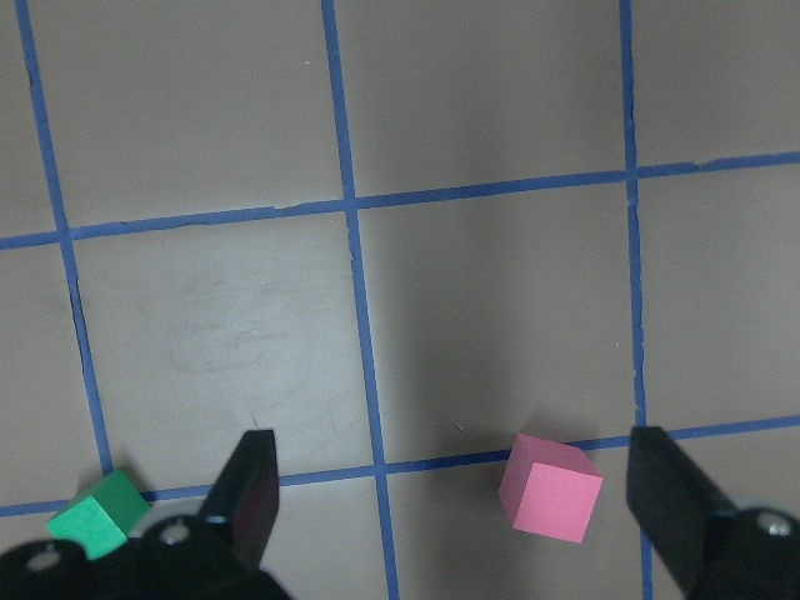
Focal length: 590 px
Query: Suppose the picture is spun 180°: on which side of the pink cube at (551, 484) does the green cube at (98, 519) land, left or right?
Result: Right
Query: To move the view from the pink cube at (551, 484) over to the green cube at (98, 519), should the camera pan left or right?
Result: Left
